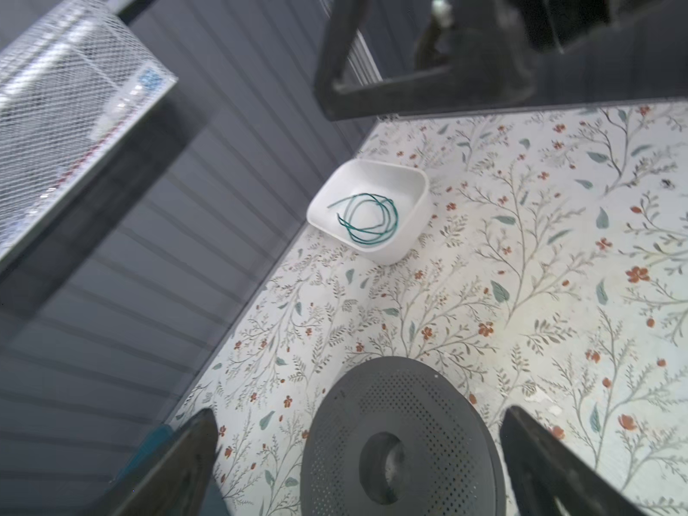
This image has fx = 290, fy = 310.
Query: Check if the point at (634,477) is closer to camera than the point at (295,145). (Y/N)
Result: Y.
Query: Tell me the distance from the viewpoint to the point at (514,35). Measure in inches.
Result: 2.5 inches.
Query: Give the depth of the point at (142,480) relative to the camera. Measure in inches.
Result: 2.7 inches.
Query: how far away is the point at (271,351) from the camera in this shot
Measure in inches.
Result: 21.3 inches.
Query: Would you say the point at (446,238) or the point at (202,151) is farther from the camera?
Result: The point at (202,151).
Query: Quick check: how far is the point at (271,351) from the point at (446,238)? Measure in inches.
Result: 14.3 inches.
